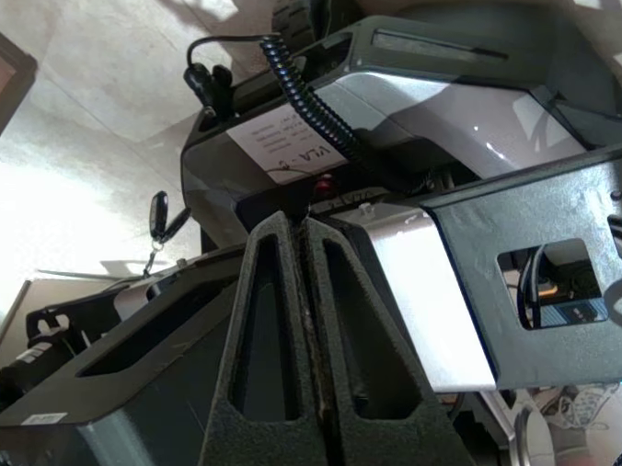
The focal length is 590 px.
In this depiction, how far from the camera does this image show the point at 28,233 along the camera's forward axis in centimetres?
140.1

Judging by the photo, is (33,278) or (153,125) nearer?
(153,125)

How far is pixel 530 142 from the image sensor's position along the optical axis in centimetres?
57.3

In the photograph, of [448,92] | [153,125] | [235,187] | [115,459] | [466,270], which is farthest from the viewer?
[153,125]

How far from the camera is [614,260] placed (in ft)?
1.254

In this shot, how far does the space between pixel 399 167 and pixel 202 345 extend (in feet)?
1.097

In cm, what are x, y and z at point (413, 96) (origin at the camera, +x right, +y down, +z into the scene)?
(8.8, -11.9, 54.1)

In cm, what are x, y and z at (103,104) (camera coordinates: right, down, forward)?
(-35.1, -21.7, 98.2)

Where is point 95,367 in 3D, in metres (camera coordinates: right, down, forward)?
(-0.154, 0.095, 0.407)

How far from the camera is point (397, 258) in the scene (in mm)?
438

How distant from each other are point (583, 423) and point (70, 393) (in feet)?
4.308

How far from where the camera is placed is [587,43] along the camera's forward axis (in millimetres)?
720

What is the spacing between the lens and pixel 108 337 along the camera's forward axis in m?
0.453

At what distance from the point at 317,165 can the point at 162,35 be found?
1.218ft

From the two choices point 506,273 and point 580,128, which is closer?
point 506,273

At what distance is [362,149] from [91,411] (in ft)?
1.217

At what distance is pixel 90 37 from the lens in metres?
0.876

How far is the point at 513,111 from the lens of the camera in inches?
21.75

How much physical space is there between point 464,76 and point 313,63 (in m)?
0.150

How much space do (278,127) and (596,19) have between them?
1.335 ft

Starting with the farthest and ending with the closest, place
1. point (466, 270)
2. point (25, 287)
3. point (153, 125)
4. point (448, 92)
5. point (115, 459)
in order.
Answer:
1. point (25, 287)
2. point (153, 125)
3. point (448, 92)
4. point (466, 270)
5. point (115, 459)

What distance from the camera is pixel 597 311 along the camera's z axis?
0.406m
